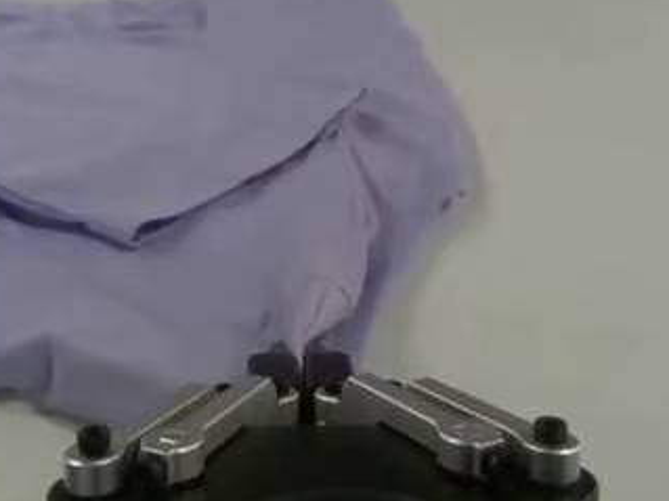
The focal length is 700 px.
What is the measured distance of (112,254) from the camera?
283 mm

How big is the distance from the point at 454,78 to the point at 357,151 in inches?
4.44

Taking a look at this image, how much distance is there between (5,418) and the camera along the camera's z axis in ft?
0.773

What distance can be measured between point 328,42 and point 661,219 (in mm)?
223

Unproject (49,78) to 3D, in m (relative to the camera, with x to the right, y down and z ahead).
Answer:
(-0.170, -0.102, 0.396)

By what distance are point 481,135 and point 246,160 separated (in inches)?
5.18

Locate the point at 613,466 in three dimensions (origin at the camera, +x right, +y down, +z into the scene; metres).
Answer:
(0.090, 0.070, 0.237)

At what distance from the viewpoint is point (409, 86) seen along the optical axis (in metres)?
0.403

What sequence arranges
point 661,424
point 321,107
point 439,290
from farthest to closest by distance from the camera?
point 321,107, point 439,290, point 661,424

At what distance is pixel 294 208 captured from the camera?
0.306 metres

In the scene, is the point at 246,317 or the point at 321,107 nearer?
the point at 246,317

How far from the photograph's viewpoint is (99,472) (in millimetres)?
151

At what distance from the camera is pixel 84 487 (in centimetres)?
15.1

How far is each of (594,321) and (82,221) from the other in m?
0.212

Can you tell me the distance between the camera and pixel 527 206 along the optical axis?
336 millimetres

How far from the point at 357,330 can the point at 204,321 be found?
59 millimetres

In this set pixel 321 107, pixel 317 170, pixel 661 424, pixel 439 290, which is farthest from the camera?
pixel 321 107

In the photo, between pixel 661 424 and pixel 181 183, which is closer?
pixel 661 424

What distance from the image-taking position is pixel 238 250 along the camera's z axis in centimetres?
28.8

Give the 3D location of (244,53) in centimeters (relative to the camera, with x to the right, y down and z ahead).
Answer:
(-5.7, -12.3, 42.5)

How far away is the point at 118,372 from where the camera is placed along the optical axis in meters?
0.250

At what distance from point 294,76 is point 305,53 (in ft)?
0.101

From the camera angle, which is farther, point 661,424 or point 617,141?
point 617,141
